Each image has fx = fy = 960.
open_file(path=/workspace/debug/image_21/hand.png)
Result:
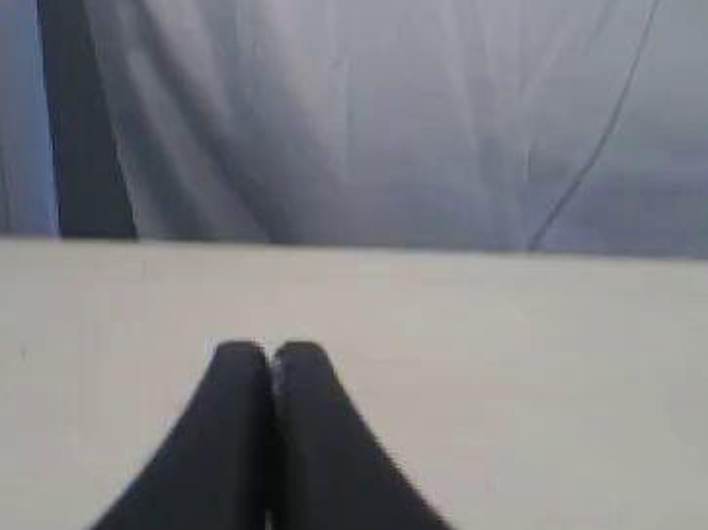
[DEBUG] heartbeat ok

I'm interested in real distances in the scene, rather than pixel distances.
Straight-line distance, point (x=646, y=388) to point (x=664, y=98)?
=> 30 centimetres
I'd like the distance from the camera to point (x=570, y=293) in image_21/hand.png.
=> 66 centimetres
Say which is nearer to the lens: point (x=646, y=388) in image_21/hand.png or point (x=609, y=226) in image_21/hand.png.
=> Point (x=646, y=388) in image_21/hand.png
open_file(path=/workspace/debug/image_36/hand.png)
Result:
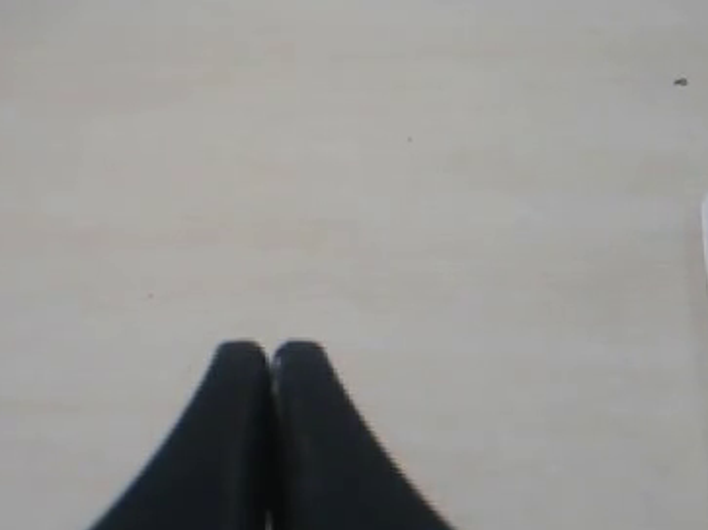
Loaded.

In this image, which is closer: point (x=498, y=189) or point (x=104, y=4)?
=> Point (x=498, y=189)
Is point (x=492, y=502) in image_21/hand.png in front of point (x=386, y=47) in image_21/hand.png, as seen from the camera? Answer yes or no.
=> Yes
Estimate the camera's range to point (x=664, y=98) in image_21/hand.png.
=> 77 centimetres
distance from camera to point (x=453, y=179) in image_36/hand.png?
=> 43 centimetres
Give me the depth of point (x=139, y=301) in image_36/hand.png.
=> 36 centimetres
